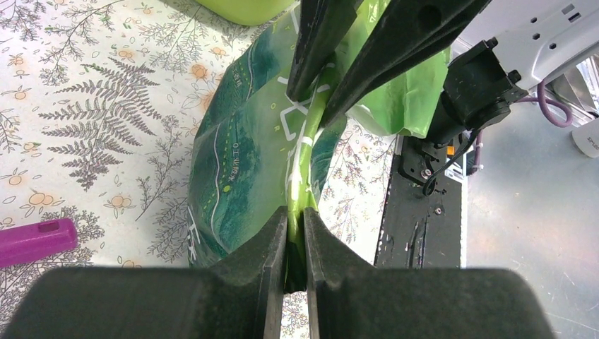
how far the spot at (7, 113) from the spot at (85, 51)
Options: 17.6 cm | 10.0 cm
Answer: 10.0 cm
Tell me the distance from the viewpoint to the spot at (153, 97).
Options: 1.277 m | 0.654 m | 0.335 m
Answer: 0.335 m
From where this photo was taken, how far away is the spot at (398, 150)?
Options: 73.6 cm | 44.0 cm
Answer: 44.0 cm
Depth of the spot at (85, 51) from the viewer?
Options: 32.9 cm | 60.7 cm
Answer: 32.9 cm
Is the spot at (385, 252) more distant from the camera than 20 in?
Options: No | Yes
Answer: No
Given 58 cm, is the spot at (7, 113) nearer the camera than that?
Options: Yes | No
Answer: Yes
